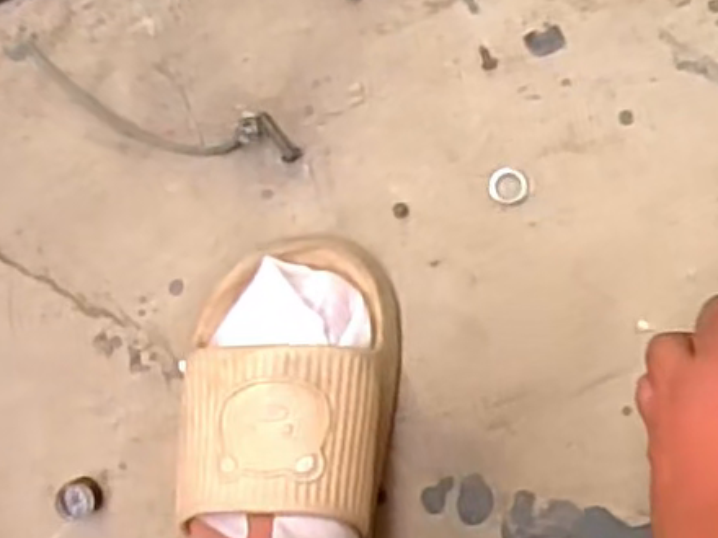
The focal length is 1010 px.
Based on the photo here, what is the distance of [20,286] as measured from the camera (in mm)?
617

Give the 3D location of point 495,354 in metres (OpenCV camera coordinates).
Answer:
(0.080, 0.050, 0.591)

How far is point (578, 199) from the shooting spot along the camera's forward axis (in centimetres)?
58.3

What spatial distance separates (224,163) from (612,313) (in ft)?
0.80

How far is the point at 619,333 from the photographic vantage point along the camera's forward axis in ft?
1.92

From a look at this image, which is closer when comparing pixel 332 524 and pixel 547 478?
pixel 332 524

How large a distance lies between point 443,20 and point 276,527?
299mm

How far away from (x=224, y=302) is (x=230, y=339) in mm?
26

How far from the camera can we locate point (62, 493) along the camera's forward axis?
59.9 cm

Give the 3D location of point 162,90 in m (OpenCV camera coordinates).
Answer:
(-0.117, -0.107, 0.603)

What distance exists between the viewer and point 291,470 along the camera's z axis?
52.1cm

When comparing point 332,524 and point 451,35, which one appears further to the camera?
point 451,35

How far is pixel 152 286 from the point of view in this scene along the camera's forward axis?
1.990 ft

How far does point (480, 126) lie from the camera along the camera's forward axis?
584 millimetres

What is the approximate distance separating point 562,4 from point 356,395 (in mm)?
252

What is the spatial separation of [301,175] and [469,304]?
0.12 meters

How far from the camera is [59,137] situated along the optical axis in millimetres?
615

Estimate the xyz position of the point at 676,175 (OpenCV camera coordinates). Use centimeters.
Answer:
(18.1, -5.4, 57.8)

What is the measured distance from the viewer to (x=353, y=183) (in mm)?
594

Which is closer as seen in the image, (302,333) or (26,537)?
(302,333)

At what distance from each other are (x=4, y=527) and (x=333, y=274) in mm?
259
